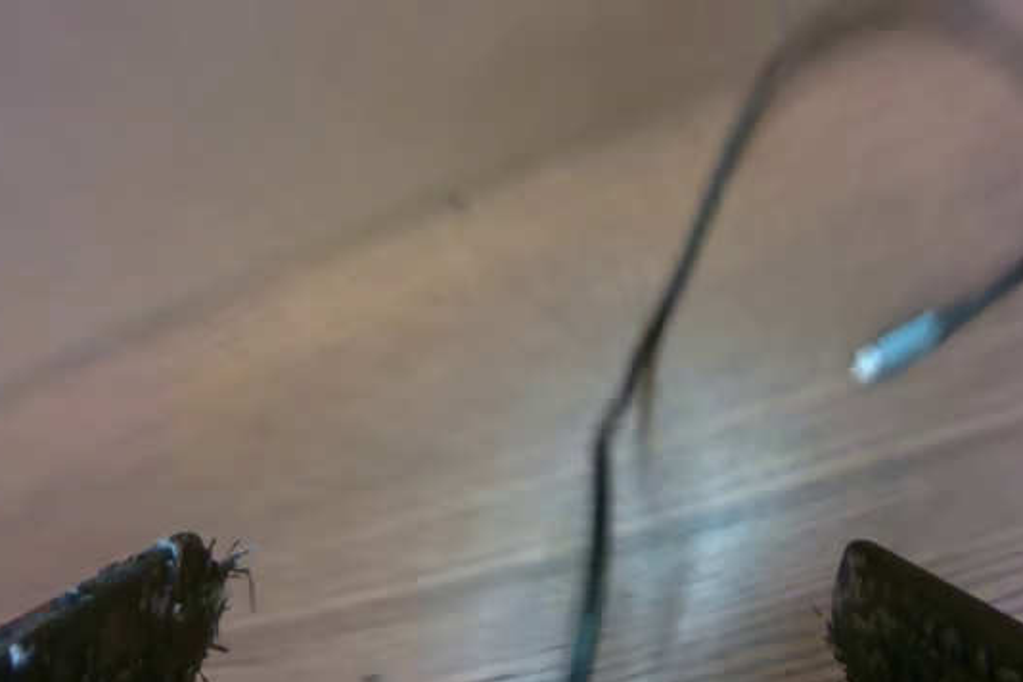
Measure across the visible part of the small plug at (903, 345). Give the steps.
Real size ≈ 3.4 cm
Endpoints: (856, 375), (943, 322)
Size in pixels = sqrt((943 - 856)^2 + (375 - 322)^2) = 102 px
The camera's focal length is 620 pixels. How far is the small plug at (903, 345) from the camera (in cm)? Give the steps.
Distance = focal length * real size / size in pixels = 620 * 3.4 / 102 = 20.7 cm
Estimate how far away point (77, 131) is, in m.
0.22
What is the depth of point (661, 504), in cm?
21.7
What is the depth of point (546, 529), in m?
0.23
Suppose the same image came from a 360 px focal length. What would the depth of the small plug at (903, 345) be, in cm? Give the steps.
Distance = focal length * real size / size in pixels = 360 * 3.4 / 102 = 12.0 cm
